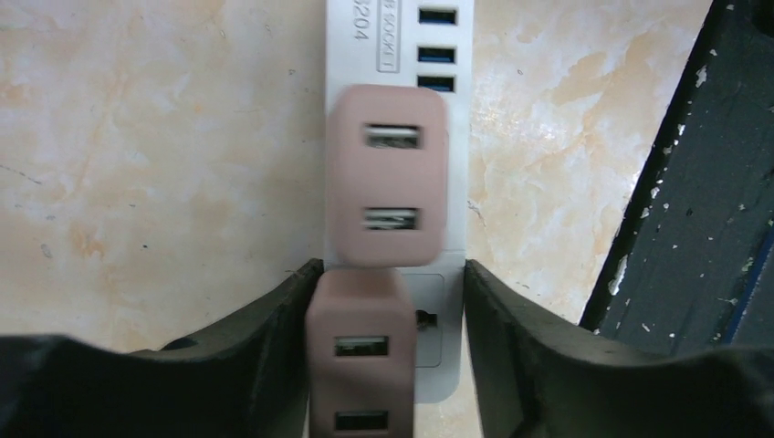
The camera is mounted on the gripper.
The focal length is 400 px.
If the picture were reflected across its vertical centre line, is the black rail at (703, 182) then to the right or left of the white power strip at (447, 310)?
left
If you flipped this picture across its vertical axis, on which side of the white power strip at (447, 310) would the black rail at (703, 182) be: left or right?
left
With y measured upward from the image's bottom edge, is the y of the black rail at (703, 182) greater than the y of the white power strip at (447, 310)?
yes
